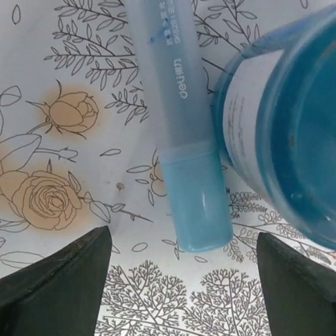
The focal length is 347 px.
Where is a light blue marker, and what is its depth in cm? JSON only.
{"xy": [189, 153], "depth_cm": 13.1}
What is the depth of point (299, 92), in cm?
7.7
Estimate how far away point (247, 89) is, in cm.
9.3
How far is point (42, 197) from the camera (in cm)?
14.7
